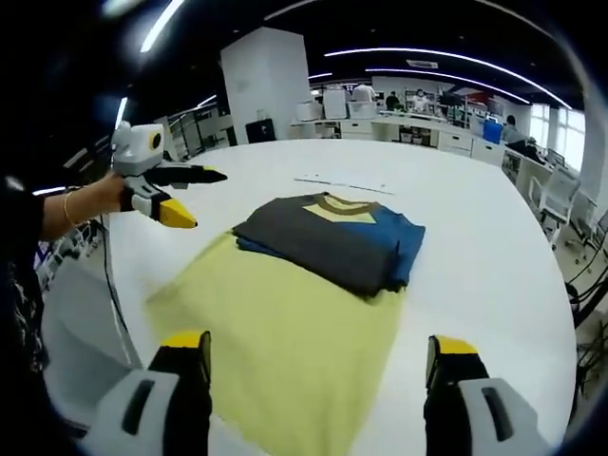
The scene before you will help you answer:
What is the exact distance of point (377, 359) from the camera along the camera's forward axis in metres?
0.171

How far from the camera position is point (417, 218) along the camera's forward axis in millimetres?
354

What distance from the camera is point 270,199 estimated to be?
1.619ft

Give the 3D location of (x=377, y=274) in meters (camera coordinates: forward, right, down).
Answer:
(0.250, 0.082, 0.041)

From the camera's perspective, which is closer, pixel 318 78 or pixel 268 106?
pixel 268 106

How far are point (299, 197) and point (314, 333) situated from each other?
0.335 metres

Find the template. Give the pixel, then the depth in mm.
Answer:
[275, 332], 210 mm

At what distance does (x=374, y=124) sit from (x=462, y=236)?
2250 mm

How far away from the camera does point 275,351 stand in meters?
0.192

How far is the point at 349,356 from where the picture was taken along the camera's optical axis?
0.179m

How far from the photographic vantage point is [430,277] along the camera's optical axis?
0.242 m

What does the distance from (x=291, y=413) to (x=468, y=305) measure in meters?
0.243

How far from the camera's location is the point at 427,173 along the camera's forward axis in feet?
1.762

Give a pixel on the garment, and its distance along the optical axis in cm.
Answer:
(332,237), 32.4 cm

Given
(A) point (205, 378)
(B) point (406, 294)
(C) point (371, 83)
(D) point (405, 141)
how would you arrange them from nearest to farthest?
(A) point (205, 378) < (B) point (406, 294) < (D) point (405, 141) < (C) point (371, 83)

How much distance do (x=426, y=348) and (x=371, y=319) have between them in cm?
7.3

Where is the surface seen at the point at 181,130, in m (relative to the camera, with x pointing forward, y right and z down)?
(4.305, -3.972, -3.359)

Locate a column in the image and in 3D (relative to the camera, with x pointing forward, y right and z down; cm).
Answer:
(267, 85), at (212.5, -66.8, -221.3)

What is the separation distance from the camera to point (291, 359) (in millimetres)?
184

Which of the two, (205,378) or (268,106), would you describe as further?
(268,106)
